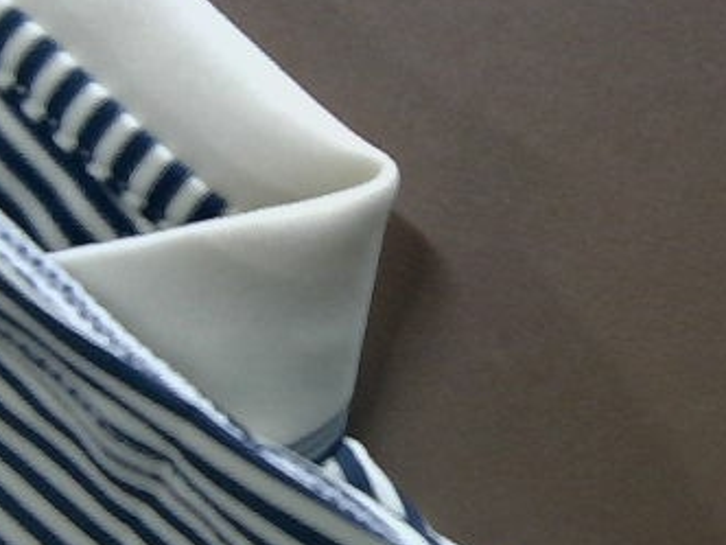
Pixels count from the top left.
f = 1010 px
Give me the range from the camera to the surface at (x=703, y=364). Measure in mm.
about 147 millimetres

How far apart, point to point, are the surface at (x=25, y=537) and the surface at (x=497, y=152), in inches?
about 3.5 inches

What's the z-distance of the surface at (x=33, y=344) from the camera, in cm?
about 14.0 centimetres

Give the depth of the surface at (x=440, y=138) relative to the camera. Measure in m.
about 0.158 metres

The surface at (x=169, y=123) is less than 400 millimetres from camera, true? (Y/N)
Y

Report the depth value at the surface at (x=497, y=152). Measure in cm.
about 15.6 centimetres

